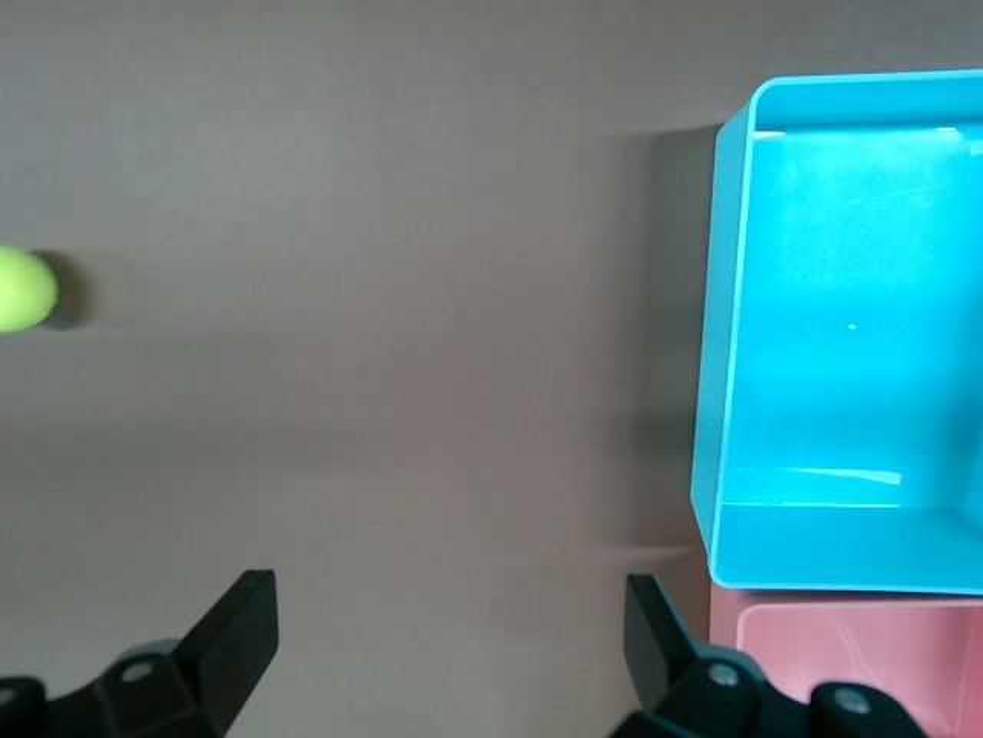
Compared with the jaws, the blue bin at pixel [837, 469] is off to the right.
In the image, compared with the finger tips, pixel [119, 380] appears higher.
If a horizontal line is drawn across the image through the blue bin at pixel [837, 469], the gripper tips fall below it.
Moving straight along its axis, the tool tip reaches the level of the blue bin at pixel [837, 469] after 0.307m.
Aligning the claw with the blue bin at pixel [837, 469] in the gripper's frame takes 0.291m right and 0.056m down.
